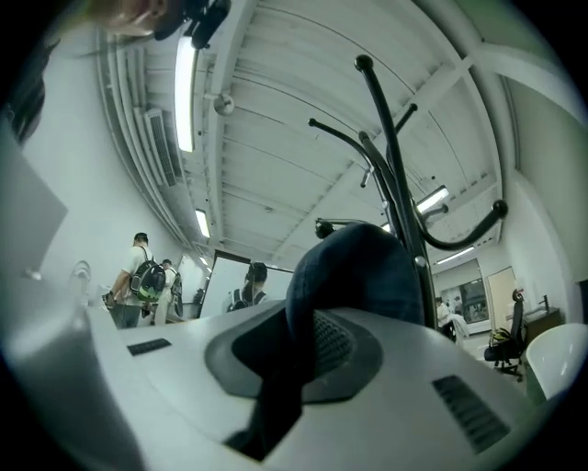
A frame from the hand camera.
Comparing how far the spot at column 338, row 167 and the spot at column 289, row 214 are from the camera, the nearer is the spot at column 338, row 167.
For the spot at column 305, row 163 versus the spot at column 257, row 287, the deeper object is the spot at column 305, row 163.
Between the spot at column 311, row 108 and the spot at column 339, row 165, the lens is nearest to the spot at column 311, row 108.
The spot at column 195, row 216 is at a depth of 3.14 metres.
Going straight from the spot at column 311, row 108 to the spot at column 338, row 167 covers 0.84 metres.
